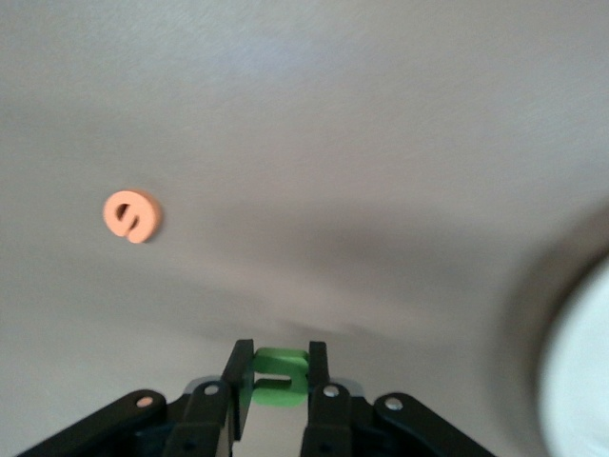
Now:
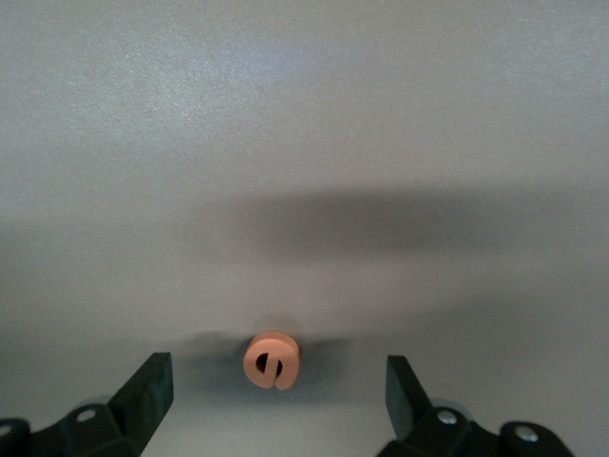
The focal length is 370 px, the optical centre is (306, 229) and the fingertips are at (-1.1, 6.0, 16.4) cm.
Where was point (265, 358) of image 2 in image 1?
[125, 208]
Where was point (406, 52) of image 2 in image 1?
out of view
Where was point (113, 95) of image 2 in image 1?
out of view
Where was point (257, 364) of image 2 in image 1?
[117, 209]
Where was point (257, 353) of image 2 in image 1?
[121, 201]
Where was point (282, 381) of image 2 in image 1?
[133, 234]
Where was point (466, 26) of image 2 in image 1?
out of view
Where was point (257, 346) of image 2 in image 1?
[124, 194]
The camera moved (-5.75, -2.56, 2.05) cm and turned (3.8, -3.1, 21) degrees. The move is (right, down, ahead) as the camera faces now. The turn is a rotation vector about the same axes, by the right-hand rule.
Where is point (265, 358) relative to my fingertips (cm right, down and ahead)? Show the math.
Same point in image 1: (125, 208)
Lens distortion: small
With the camera's turn undone = (125, 208) rotated by (-3.8, 3.1, -21) degrees = (157, 294)
Parallax in x = 157 - 265 = -108 px
Pixels from centre = 157 - 306 = -149 px
Depth = (focal length * move right - pixels from centre * move ahead) / parallax = (370 * (-5.75) - (-149) * 2.05) / (-108) = (-2127.5 - (-305.45)) / (-108) = -1822.05 / (-108) = 16.9 cm
Right of the camera = (x - centre x) * depth / focal length = (265 - 306) * 16.9 / 370 = -1.9 cm
Down from the camera = (y - centre y) * depth / focal length = (358 - 229) * 16.9 / 370 = 5.9 cm
Offset = (right, down, depth) - fingertips = (-1.9, 5.9, 16.9) - (-1.1, 6.0, 16.4) = (-0.8, -0.1, 0.5) cm
If I closed now, would that point be between the fingertips? maybe
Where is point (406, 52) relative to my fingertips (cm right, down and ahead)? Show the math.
Same point in image 1: out of view, so can't triangulate
Estimated depth ~ 14.8 cm
Right of the camera = (x - centre x) * depth / focal length = (406 - 306) * 14.8 / 370 = 4.0 cm
Down from the camera = (y - centre y) * depth / focal length = (52 - 229) * 14.8 / 370 = -7.1 cm
Offset = (right, down, depth) - fingertips = (4.0, -7.1, 14.8) - (-1.1, 6.0, 16.4) = (5.1, -13.1, -1.6) cm
If I closed now, would that point be between the fingertips? no
